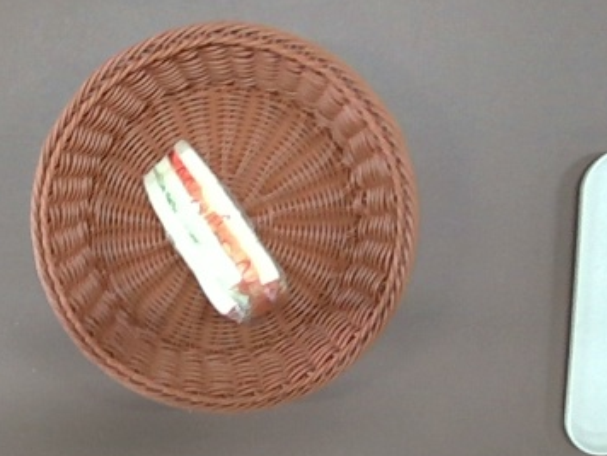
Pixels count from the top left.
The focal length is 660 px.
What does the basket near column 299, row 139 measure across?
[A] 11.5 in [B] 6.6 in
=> A
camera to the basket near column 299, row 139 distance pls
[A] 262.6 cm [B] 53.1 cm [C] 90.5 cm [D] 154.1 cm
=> B
